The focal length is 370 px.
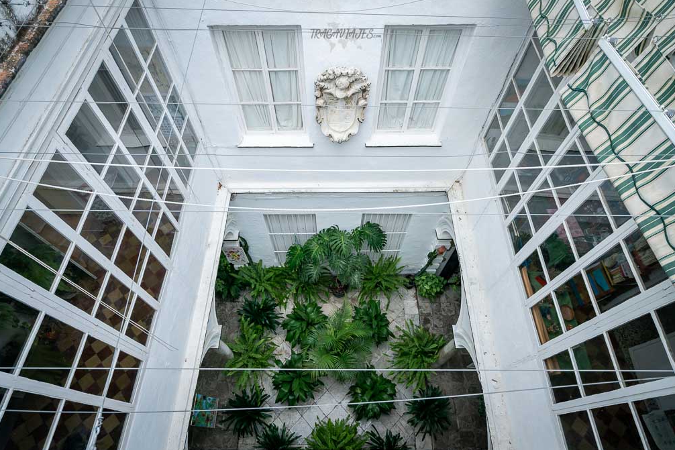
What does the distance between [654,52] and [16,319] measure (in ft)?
18.0

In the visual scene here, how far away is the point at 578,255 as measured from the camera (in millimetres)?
4393

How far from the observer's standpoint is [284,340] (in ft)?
28.6

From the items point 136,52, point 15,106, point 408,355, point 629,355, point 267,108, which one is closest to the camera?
point 15,106

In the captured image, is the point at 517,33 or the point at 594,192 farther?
the point at 517,33

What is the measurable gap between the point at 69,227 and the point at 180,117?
2883mm

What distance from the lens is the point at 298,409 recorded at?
25.6ft

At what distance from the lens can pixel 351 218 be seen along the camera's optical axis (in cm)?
843

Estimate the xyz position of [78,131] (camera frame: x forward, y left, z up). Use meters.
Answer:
(3.56, 2.45, 0.89)

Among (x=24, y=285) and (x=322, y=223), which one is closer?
(x=24, y=285)

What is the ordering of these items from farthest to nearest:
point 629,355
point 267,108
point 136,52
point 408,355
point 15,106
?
1. point 408,355
2. point 267,108
3. point 136,52
4. point 629,355
5. point 15,106

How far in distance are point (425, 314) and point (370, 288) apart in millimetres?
1494

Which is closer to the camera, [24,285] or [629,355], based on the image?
[24,285]

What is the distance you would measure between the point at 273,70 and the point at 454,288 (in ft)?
21.7

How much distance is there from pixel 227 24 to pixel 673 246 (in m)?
5.52

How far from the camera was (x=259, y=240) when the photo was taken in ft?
29.5

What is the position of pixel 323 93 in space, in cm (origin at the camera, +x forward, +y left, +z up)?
(580, 22, 203)

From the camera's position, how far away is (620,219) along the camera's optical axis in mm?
3752

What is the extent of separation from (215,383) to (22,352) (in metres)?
5.67

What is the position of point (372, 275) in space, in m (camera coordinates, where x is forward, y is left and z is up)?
(9.25, -0.87, -1.26)

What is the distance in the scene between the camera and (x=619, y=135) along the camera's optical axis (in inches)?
125

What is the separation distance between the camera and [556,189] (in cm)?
478

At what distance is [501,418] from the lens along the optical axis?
576 centimetres
